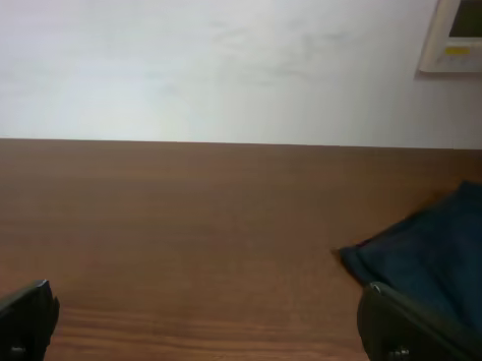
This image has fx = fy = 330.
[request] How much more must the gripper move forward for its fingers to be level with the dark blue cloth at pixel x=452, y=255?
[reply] 21.0 cm
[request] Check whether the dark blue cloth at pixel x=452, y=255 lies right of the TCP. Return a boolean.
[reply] True
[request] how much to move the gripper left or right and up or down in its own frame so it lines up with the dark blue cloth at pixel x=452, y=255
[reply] 25.8 cm to the right / 14.8 cm down
